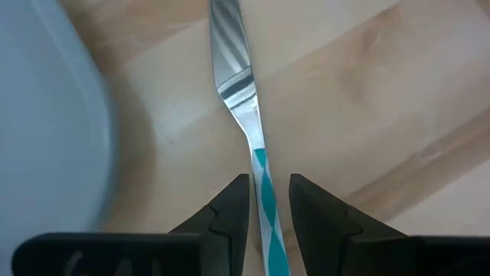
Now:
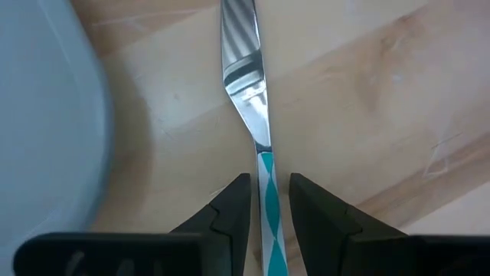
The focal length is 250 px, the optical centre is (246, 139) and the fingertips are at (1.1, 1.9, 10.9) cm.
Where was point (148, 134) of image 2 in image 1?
[150, 140]
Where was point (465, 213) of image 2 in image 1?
[460, 196]
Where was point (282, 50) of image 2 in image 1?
[268, 52]
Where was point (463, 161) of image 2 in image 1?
[455, 144]
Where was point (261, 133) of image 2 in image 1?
[255, 133]
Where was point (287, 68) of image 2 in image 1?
[275, 68]
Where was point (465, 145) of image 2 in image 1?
[456, 129]
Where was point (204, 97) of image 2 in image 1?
[199, 103]
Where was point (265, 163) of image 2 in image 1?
[258, 158]
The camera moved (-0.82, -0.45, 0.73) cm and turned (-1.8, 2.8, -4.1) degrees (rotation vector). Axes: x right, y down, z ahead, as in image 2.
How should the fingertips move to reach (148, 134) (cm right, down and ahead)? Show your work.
Match in image 1: (150, 140)
Lens distortion: small
Without the rotation = (150, 140) rotated by (1.8, -2.8, 4.1) degrees = (136, 125)
Disparity in x = 136 - 148 = -12 px
Pixels from centre = 136 - 246 = -110 px
Depth = (focal length * move right - pixels from centre * move ahead) / disparity = (250 * (-0.82) - (-110) * 0.73) / (-12) = (-205 - (-80.3)) / (-12) = -124.7 / (-12) = 10.4 cm
Right of the camera = (x - centre x) * depth / focal length = (148 - 246) * 10.4 / 250 = -4.1 cm
Down from the camera = (y - centre y) * depth / focal length = (134 - 139) * 10.4 / 250 = -0.2 cm
From the fingertips = (right, down, depth) - fingertips = (-4.1, -0.2, 10.4) - (1.1, 1.9, 10.9) = (-5.2, -2.1, -0.5) cm
Between the fingers? no
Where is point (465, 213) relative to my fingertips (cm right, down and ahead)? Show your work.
Match in image 1: (460, 196)
Lens distortion: small
Without the rotation = (460, 196) rotated by (1.8, -2.8, 4.1) degrees = (434, 200)
Disparity in x = 434 - 465 = -31 px
Pixels from centre = 434 - 246 = 188 px
Depth = (focal length * move right - pixels from centre * move ahead) / disparity = (250 * (-0.82) - 188 * 0.73) / (-31) = (-205 - 137.24) / (-31) = -342.24 / (-31) = 11.0 cm
Right of the camera ~ 9.8 cm
Down from the camera ~ 3.3 cm
From the fingertips = (right, down, depth) - fingertips = (9.8, 3.3, 11.0) - (1.1, 1.9, 10.9) = (8.7, 1.4, 0.1) cm
Between the fingers? no
